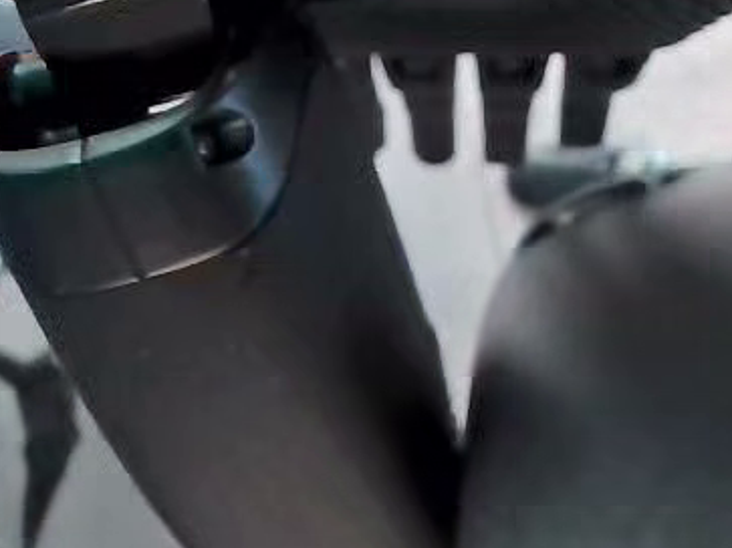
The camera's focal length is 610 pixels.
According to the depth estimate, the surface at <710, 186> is 0.07m from the camera.
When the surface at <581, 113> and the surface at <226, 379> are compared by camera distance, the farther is the surface at <581, 113>.
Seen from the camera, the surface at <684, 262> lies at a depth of 0.07m.
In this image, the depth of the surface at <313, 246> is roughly 0.06m.
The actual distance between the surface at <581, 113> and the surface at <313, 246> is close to 0.15m.
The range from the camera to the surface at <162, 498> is 0.08m.
